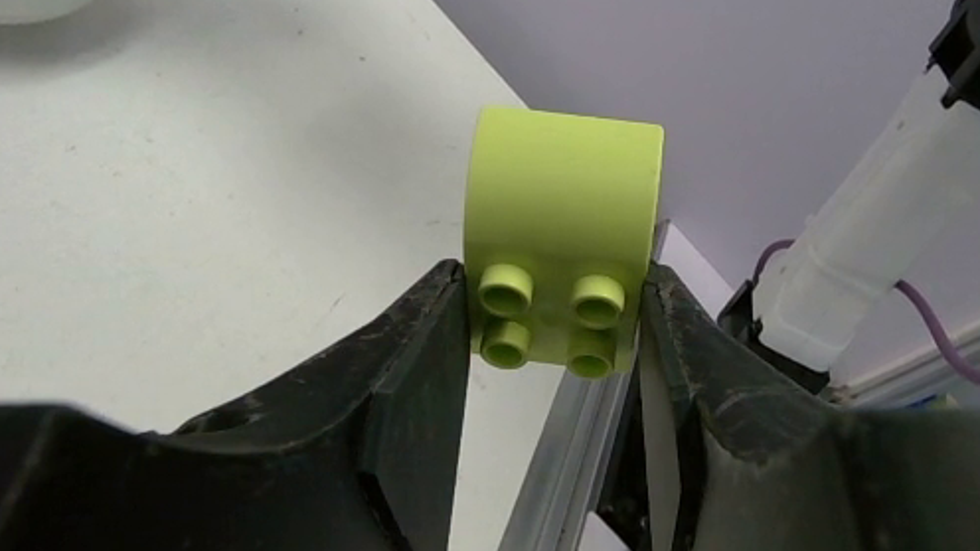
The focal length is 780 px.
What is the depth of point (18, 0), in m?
0.338
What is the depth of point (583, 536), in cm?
47.4
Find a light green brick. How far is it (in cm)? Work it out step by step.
Location: (562, 186)
Edge pixels: (466, 233), (650, 254)
Size in the image = √((650 − 466)² + (254 − 233)²) = 185 px
Real size ≈ 3.1 cm
Distance from the camera = focal length × real size / size in the image = 780 × 3.1 / 185 = 13.1 cm
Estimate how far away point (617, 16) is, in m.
0.740
